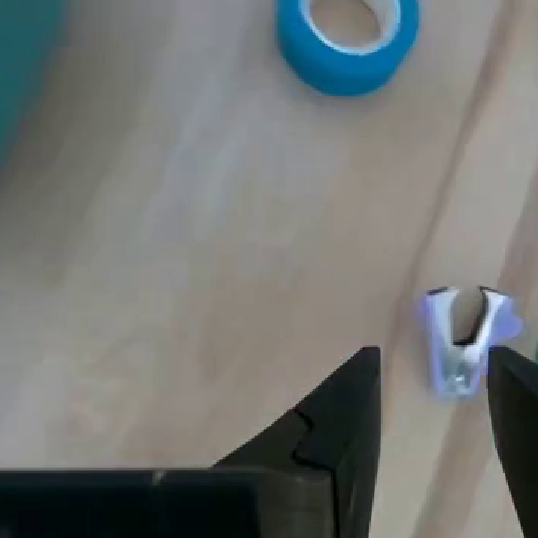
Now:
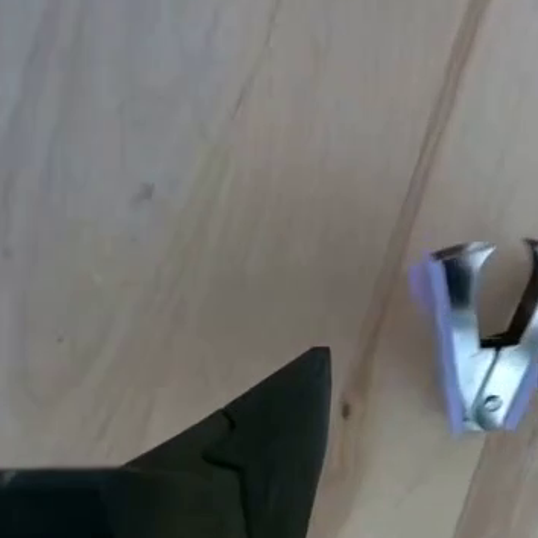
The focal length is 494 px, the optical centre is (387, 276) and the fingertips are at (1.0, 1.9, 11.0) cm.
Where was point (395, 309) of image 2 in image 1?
[406, 321]
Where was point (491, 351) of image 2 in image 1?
[459, 347]
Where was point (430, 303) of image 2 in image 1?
[425, 319]
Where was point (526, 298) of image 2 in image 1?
[479, 319]
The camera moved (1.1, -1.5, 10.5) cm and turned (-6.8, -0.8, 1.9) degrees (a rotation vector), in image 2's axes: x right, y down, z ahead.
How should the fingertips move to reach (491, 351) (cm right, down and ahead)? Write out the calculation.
Match in image 1: (459, 347)
Lens distortion: small
Without the rotation = (459, 347) rotated by (6.8, 0.8, -1.9) degrees = (467, 285)
Parallax in y = 285 - 351 = -66 px
Pixels from centre = 285 - 276 = 9 px
Depth = (focal length * move down - pixels from centre * move ahead) / parallax = (494 * (-1.5) - 9 * 10.5) / (-66) = (-741 - 94.5) / (-66) = -835.5 / (-66) = 12.7 cm
Right of the camera = (x - centre x) * depth / focal length = (491 - 387) * 12.7 / 494 = 2.7 cm
Down from the camera = (y - centre y) * depth / focal length = (351 - 276) * 12.7 / 494 = 1.9 cm
Offset = (right, down, depth) - fingertips = (2.7, 1.9, 12.7) - (1.0, 1.9, 11.0) = (1.7, 0.0, 1.7) cm
Between the fingers? no
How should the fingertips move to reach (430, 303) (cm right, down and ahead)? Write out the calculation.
Match in image 1: (425, 319)
Lens distortion: small
Without the rotation = (425, 319) rotated by (6.8, 0.8, -1.9) degrees = (432, 259)
Parallax in y = 259 - 303 = -44 px
Pixels from centre = 259 - 276 = -17 px
Depth = (focal length * move down - pixels from centre * move ahead) / parallax = (494 * (-1.5) - (-17) * 10.5) / (-44) = (-741 - (-178.5)) / (-44) = -562.5 / (-44) = 12.8 cm
Right of the camera = (x - centre x) * depth / focal length = (430 - 387) * 12.8 / 494 = 1.1 cm
Down from the camera = (y - centre y) * depth / focal length = (303 - 276) * 12.8 / 494 = 0.7 cm
Offset = (right, down, depth) - fingertips = (1.1, 0.7, 12.8) - (1.0, 1.9, 11.0) = (0.1, -1.2, 1.8) cm
Between the fingers? no
